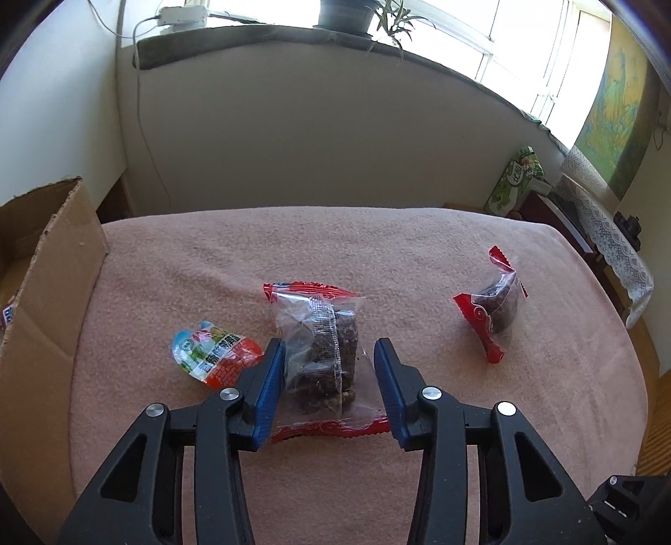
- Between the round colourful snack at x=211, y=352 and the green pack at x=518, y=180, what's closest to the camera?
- The round colourful snack
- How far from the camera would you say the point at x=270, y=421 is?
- 7.7 centimetres
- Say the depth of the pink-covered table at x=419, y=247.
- 20.1 centimetres
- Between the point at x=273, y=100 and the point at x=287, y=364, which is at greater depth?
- The point at x=273, y=100
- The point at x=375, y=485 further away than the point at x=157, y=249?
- Nope
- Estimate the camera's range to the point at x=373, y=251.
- 18.7 centimetres
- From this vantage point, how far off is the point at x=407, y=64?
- 42.2 centimetres
